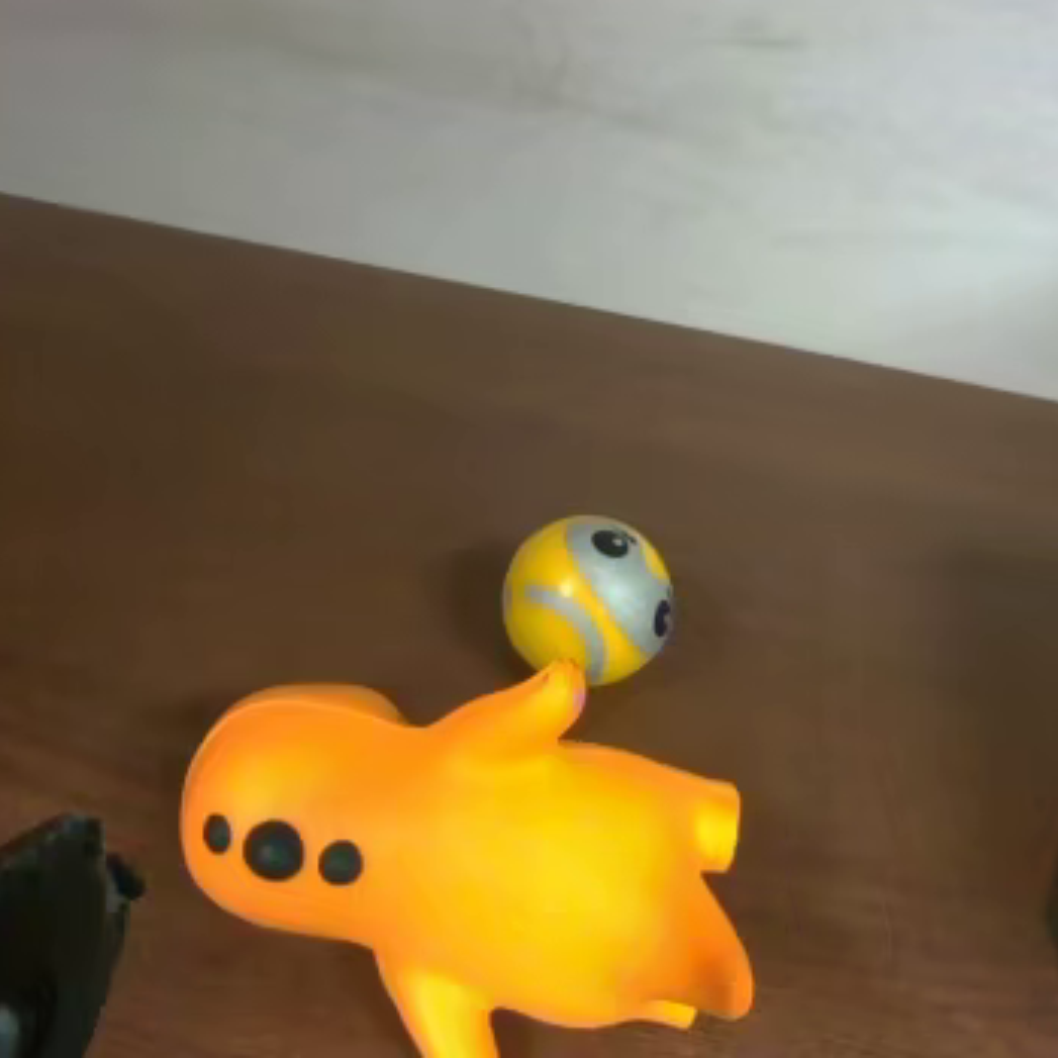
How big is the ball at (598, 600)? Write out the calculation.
Actual size ≈ 5.4 cm
Edges: (504, 600), (671, 600)
Size in pixels = 671 - 504 = 167 px
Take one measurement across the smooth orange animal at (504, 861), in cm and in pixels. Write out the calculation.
Actual size ≈ 12.4 cm
Edges: (201, 886), (736, 843)
Size in pixels = sqrt((736 - 201)^2 + (886 - 843)^2) = 537 px
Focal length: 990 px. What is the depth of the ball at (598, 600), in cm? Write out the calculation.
Distance from the camera = focal length * actual size / size in pixels = 990 * 5.4 / 167 = 32.0 cm
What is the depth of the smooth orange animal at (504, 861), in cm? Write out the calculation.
Distance from the camera = focal length * actual size / size in pixels = 990 * 12.4 / 537 = 22.9 cm
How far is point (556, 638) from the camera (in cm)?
31.1
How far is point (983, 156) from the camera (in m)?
0.53
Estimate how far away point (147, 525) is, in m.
0.38
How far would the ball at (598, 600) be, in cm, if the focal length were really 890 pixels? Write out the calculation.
Distance from the camera = focal length * actual size / size in pixels = 890 * 5.4 / 167 = 28.8 cm
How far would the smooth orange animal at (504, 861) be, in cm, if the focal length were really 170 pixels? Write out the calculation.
Distance from the camera = focal length * actual size / size in pixels = 170 * 12.4 / 537 = 3.9 cm
